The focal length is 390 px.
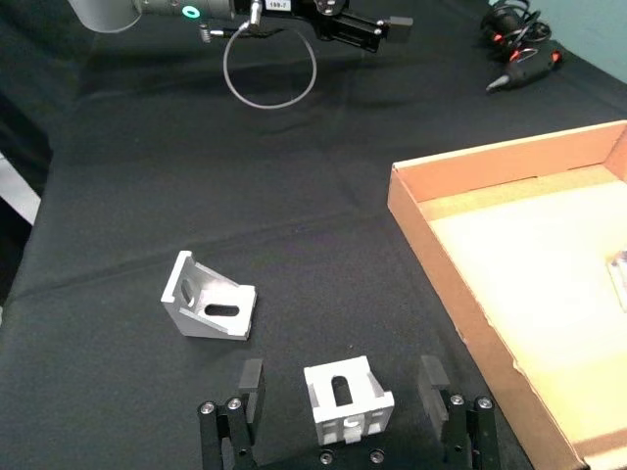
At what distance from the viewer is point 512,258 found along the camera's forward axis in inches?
10.43

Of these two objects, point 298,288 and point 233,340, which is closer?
point 233,340

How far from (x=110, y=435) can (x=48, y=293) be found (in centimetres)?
11.5

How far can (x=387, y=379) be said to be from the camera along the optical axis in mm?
214

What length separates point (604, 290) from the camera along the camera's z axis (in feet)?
0.805

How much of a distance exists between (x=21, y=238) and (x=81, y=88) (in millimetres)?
478

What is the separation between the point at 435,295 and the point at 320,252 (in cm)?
8.3

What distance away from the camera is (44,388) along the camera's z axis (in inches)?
8.49

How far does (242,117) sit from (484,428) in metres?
0.352

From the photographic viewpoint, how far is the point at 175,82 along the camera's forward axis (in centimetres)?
44.7

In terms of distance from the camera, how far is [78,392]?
214mm

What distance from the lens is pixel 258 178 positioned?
33.1cm

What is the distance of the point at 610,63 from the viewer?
69.8 centimetres

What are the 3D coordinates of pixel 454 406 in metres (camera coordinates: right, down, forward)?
(0.049, 0.059, 0.132)

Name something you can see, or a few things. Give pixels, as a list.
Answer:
- angle iron [347, 398]

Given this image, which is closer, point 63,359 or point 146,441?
point 146,441

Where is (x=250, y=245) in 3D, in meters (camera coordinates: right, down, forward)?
(-0.046, 0.007, 0.282)

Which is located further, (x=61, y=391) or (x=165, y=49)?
(x=165, y=49)
